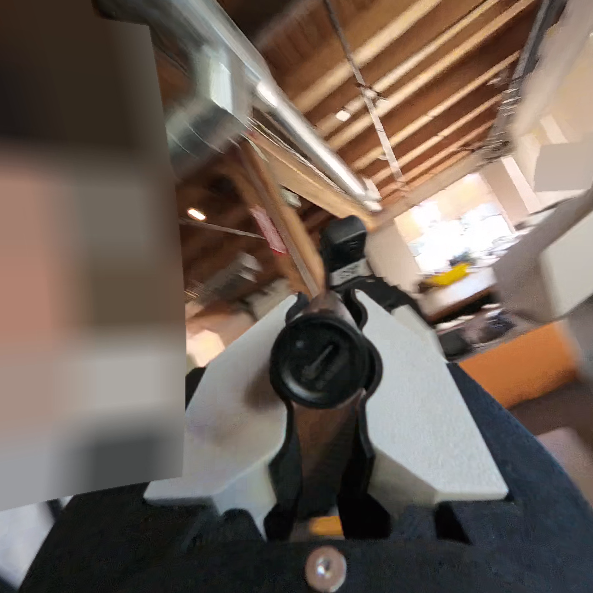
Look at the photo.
Which sits closer to the camera, point [555, 389] or point [583, 41], in this frame?

point [555, 389]

Along the viewing direction, how far away is point [585, 558]?

4.7 centimeters

Distance from camera: which is greater, point [533, 322] or point [483, 536]?

point [533, 322]

